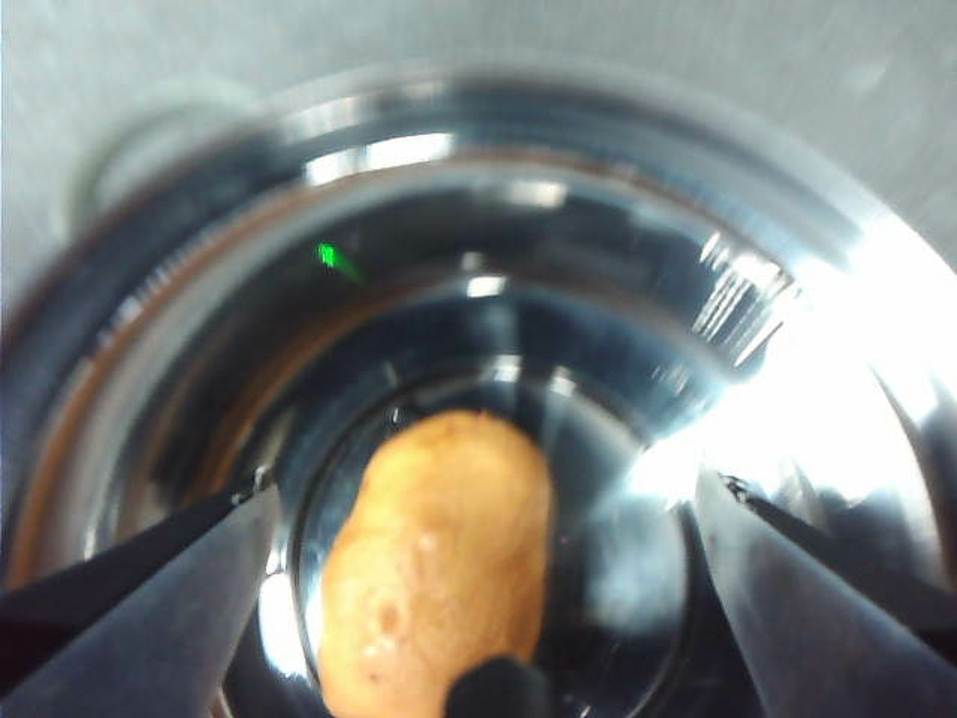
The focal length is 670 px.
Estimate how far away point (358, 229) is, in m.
0.19
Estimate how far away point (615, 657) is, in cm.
21.7
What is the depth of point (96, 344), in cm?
16.4
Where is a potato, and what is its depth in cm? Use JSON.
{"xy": [437, 561], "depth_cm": 16.0}
